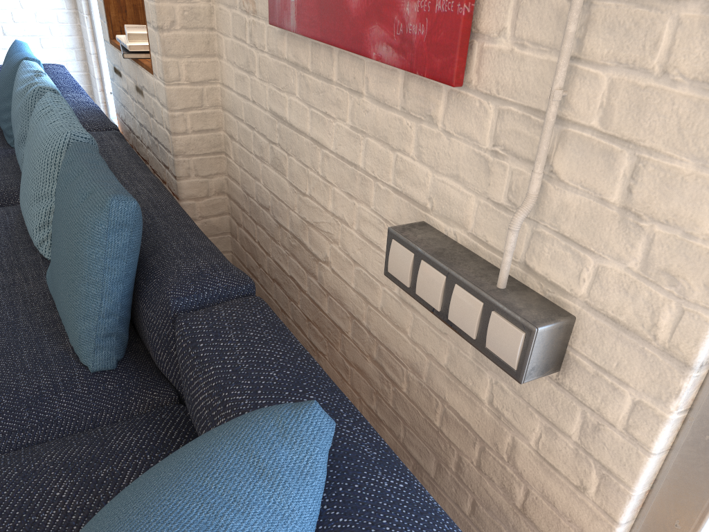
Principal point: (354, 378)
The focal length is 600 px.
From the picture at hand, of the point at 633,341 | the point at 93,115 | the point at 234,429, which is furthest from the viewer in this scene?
the point at 93,115

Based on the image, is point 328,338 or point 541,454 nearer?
point 541,454

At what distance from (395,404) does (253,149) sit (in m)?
0.94

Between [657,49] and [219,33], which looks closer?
[657,49]

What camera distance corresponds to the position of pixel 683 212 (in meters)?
0.71

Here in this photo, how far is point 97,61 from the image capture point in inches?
154

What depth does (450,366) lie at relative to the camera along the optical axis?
47.6 inches

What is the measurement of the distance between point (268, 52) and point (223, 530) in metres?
1.33

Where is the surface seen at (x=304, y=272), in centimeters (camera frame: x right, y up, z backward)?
(-14, 30, -173)

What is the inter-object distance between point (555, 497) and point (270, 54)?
1.30m

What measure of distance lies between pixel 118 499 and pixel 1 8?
4196 mm

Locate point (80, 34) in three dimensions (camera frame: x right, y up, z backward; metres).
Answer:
(-1.81, 2.27, -3.99)

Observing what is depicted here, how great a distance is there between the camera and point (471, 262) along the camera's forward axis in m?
1.02

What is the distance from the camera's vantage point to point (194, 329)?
1241 mm

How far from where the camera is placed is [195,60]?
1.89 meters

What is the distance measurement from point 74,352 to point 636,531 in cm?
129

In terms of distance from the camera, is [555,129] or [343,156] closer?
[555,129]

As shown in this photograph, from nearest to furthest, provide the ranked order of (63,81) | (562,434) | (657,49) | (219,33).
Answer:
1. (657,49)
2. (562,434)
3. (219,33)
4. (63,81)

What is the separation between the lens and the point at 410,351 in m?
1.33

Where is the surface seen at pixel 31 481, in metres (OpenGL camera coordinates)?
(-0.62, -0.20, -1.15)

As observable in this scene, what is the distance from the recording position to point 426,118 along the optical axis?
1.08 metres

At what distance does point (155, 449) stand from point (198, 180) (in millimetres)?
1192

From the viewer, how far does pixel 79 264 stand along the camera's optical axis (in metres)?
1.36
